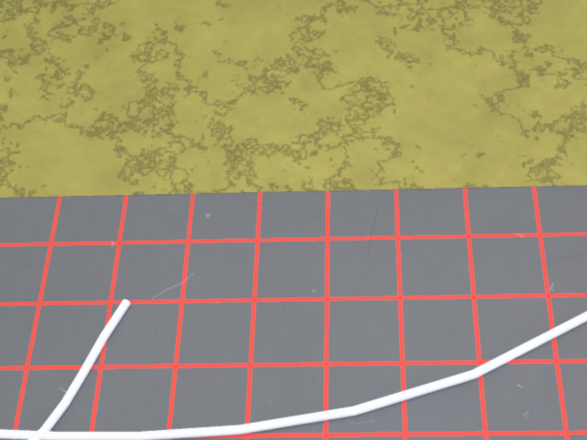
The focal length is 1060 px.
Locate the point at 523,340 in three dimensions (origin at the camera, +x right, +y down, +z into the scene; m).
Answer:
(0.097, 0.051, 0.443)

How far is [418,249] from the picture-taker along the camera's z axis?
0.473 m

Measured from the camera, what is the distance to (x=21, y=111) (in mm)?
1529

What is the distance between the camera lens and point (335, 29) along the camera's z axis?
1.582 m

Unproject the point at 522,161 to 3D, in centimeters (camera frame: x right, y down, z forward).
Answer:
(30.6, -7.9, 141.3)

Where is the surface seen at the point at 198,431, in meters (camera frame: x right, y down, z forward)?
(-0.038, 0.085, 0.426)

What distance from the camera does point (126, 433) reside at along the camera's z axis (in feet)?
1.403

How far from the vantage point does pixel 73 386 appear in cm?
44.2

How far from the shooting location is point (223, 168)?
144.2cm

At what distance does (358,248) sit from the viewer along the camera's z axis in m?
0.476

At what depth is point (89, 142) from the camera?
1.485 meters

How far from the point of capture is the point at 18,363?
0.454 meters

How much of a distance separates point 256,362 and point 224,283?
0.140ft
